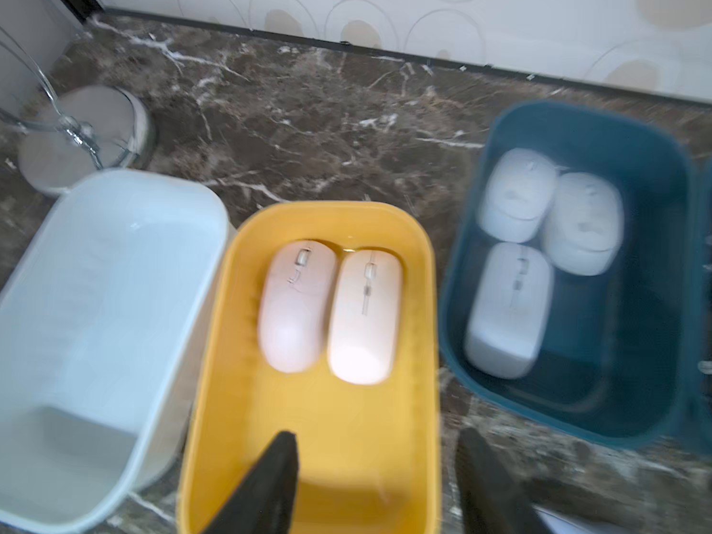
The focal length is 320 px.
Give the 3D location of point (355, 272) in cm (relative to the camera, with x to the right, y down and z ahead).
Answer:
(0.1, 0.5, 28.9)

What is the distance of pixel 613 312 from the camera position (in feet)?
0.87

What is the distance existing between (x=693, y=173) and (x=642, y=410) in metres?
0.18

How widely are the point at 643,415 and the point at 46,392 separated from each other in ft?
1.58

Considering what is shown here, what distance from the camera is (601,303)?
271 mm

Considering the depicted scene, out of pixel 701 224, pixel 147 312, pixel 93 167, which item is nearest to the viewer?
pixel 701 224

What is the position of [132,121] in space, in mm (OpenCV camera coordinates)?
(-256, -156, 386)

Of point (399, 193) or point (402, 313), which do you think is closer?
point (402, 313)

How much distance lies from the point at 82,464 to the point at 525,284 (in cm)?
39.9

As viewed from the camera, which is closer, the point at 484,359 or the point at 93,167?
the point at 484,359

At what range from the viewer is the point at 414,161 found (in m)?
0.35

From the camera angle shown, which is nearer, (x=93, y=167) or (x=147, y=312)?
(x=147, y=312)

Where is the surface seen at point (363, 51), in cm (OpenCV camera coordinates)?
(1.1, -25.9, 41.2)

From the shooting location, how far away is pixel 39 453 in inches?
11.18

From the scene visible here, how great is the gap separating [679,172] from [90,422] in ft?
1.76

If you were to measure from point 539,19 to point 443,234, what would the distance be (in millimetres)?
257

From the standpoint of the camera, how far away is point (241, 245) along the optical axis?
272 mm

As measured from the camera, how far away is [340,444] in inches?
10.66

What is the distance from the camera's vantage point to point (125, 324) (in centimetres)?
32.7

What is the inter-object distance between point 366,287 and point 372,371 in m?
0.07

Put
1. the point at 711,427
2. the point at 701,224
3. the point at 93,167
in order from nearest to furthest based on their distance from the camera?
1. the point at 711,427
2. the point at 701,224
3. the point at 93,167

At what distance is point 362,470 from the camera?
0.26m

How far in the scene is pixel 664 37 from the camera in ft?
1.04
